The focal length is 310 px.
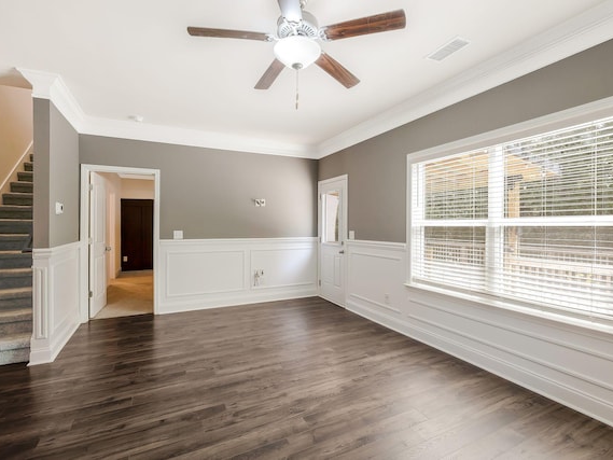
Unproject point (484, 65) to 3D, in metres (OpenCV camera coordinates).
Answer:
(1.57, -1.46, 2.75)

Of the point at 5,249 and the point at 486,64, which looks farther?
the point at 5,249

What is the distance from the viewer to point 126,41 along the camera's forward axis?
245 cm

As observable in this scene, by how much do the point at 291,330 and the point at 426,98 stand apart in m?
3.13

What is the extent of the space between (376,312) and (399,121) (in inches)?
99.7

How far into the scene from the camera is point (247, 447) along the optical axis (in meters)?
1.87

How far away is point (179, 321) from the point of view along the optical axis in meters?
4.26

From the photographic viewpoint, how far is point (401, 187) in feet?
12.6

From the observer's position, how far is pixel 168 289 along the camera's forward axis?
466 centimetres

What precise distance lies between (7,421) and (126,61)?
290cm

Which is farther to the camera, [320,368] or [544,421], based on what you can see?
[320,368]

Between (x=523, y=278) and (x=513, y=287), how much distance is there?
0.39 ft

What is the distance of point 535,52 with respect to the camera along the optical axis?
244 centimetres

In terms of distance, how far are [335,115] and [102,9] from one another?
2.65 meters

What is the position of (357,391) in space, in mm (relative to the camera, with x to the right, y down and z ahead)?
(409, 1305, 2505)

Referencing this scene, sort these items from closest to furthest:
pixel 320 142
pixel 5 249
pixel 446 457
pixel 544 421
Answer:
pixel 446 457 → pixel 544 421 → pixel 5 249 → pixel 320 142

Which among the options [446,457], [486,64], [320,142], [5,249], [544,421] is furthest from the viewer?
[320,142]

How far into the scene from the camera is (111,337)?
3658 millimetres

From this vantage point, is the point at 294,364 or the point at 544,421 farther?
the point at 294,364

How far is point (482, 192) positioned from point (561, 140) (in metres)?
0.73

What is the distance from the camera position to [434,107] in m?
3.36

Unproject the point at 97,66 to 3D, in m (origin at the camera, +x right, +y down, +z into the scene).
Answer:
(-1.92, -1.50, 2.85)

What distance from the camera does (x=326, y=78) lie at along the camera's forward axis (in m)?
3.01
